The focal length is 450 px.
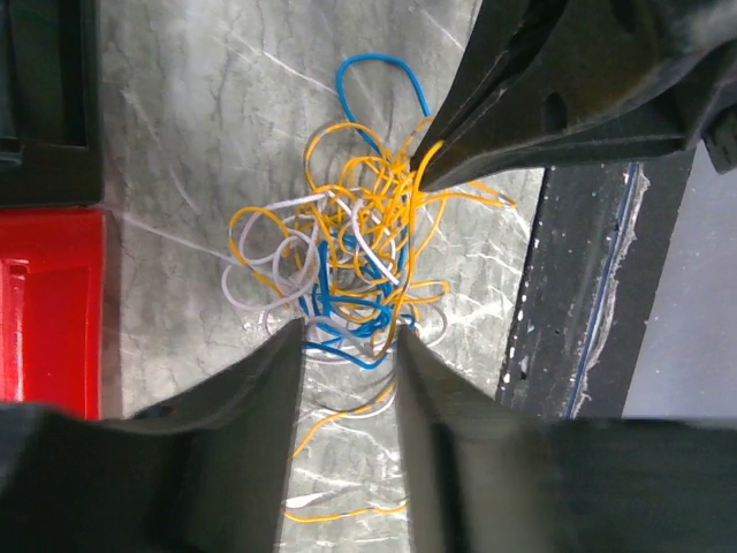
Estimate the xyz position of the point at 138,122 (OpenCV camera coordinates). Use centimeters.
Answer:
(-7.8, -5.4, 15.3)

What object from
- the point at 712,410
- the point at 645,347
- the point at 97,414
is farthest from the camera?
the point at 712,410

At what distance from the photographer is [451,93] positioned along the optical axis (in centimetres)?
11.9

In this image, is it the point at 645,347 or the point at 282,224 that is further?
the point at 645,347

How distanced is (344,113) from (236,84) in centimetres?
4.3

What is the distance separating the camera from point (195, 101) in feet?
0.520

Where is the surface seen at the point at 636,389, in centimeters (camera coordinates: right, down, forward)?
(19.2, 7.9, 31.9)

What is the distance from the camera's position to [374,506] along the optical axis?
24.6cm

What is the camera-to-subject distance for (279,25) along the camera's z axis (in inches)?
6.43

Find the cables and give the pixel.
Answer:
(346, 259)

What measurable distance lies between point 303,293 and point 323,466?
0.320 feet

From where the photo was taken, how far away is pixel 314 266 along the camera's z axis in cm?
18.4

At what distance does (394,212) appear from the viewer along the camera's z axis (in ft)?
0.628

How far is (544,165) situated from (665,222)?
0.639 feet

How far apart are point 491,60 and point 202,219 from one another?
0.117m

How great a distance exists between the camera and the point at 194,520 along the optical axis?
6.3 cm

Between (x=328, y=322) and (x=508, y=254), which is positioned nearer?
(x=328, y=322)

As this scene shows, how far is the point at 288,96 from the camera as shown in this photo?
171 millimetres
